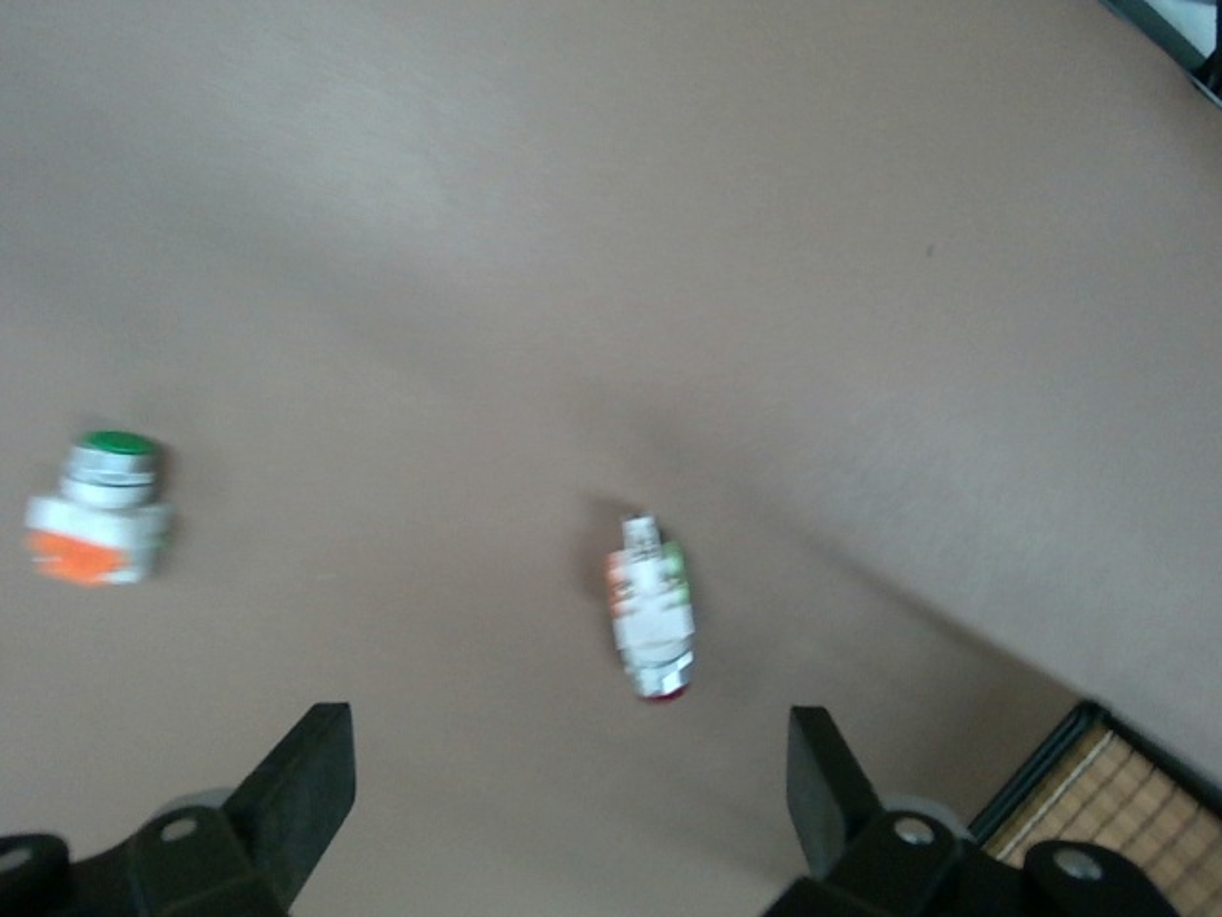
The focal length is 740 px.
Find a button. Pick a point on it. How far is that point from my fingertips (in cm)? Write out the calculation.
Where the fingertips would meet: pixel (570, 746), depth ≈ 16.4 cm
Button: pixel (652, 610), depth ≈ 32.0 cm
Ahead = object depth - fingertip depth = 32.0 - 16.4 = 15.6 cm
Right of the fingertips ≈ 2.5 cm
Down from the fingertips ≈ 0.0 cm
Distance = √(ahead² + right² + down²) = √(15.6² + 2.5² + 0.0²) = 15.8 cm
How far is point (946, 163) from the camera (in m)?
0.317
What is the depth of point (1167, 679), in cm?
37.7
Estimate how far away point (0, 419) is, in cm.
32.8
